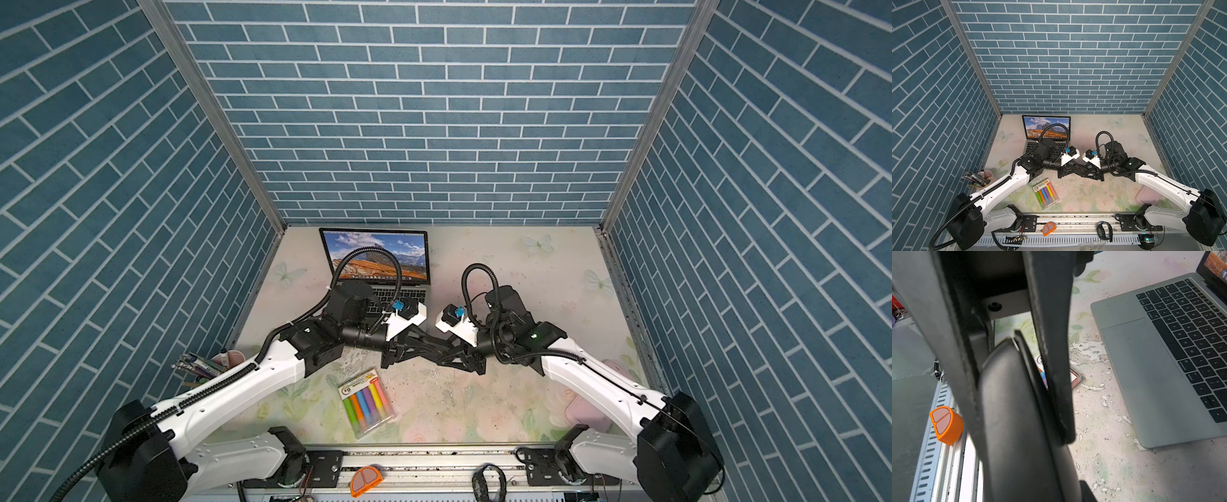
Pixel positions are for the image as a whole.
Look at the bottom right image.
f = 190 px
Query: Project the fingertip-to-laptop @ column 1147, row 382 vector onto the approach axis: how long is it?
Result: ~20 cm
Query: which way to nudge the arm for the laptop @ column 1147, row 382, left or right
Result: right
